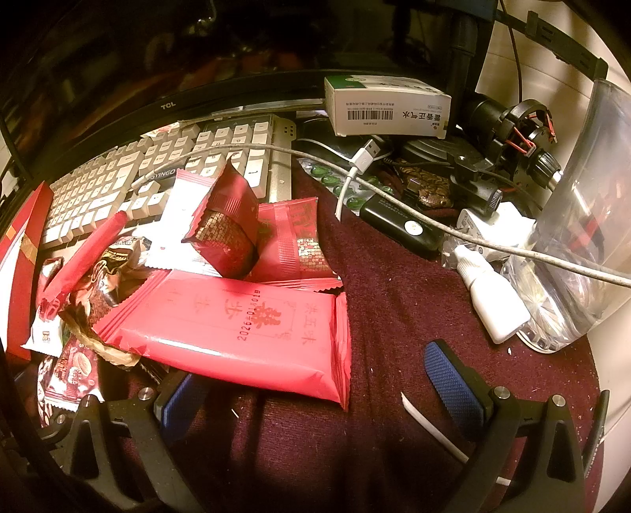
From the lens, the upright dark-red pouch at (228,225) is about 10 cm away.
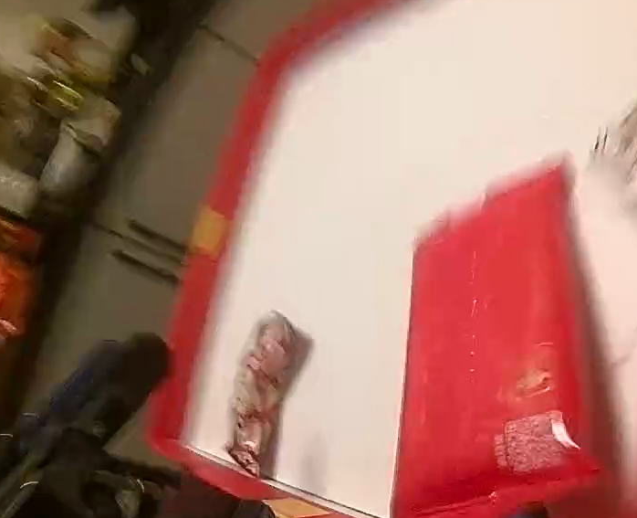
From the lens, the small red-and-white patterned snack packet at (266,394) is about 25 cm away.
